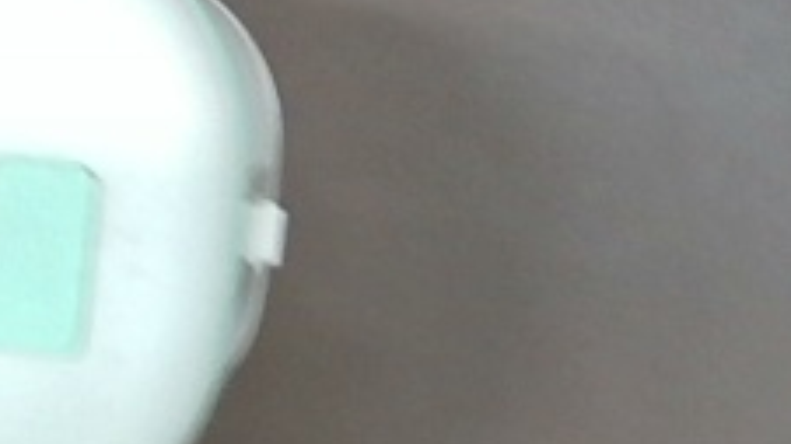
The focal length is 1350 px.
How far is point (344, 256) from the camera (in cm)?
48.4
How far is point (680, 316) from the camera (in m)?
0.474
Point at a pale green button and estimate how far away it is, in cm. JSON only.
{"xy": [40, 201], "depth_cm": 30.5}
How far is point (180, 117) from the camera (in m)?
0.308
